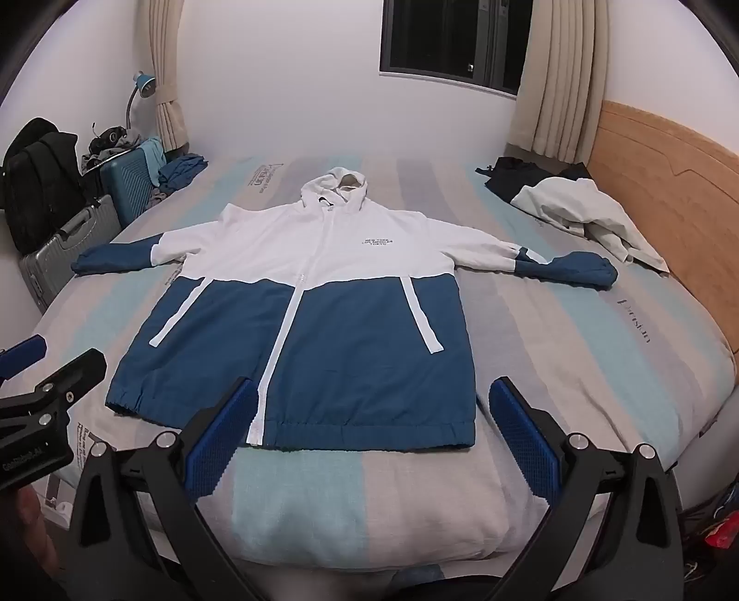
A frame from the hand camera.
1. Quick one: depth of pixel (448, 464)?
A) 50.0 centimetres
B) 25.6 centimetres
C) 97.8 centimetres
B
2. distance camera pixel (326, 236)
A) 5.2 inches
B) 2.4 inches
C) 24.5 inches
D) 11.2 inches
C
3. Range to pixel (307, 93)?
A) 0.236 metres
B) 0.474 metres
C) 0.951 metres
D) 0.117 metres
C
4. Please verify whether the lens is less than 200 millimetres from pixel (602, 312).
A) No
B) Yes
A
